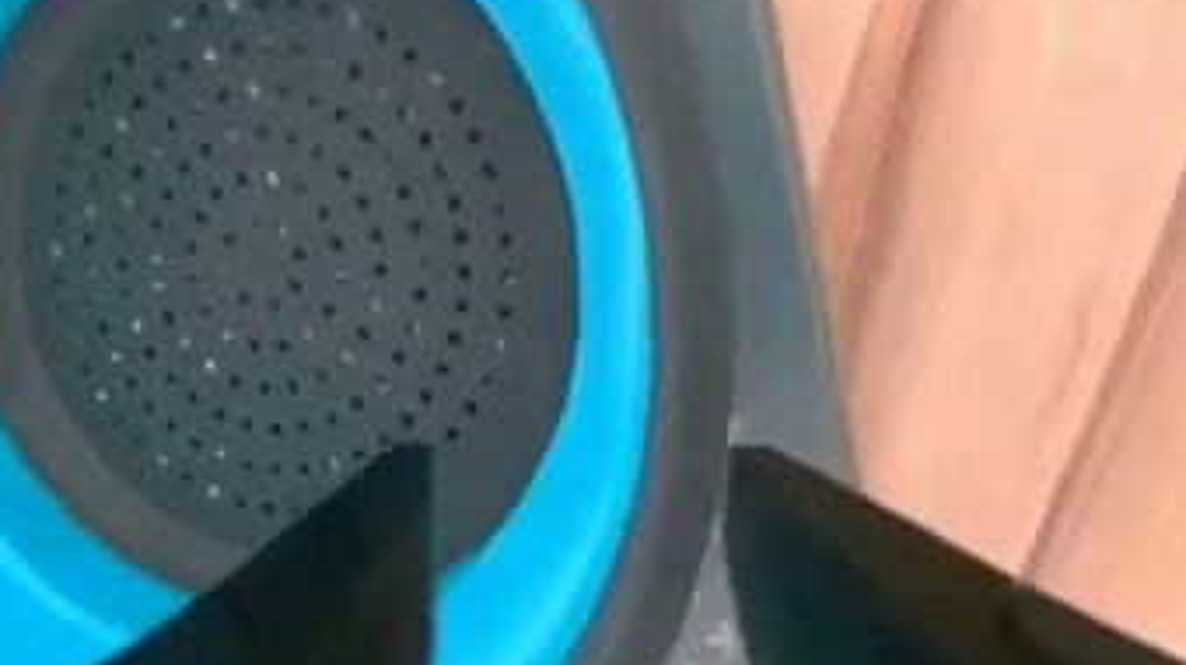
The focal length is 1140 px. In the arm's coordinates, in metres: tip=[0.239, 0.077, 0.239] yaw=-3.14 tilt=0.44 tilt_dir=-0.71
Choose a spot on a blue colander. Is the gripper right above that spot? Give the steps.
Blue colander: at (162, 225)
Spot straight below the gripper: (651, 449)
Gap right in the picture ≈ -0.114 m
Gap up in the picture ≈ 0.028 m
Picture right, in the arm's axes = (cos(yaw), sin(yaw)) = (cos(-3.14), sin(-3.14)) = (-1.000, -0.002)
Picture up, in the arm's axes = (-sin(yaw), cos(yaw)) = (0.002, -1.000)
Move = gap right × picture right + gap up × picture up = -0.114 × (-1.000, -0.002) + 0.028 × (0.002, -1.000) = (0.114, -0.028) m
Target = tip + move = (0.239, 0.077) + (0.114, -0.028) = (0.353, 0.049) m
Length of the move = √(0.114² + (-0.028)²) = 0.117 m
Lined up (within 0.02 m)? 0.117 ≥ 0.02, so no
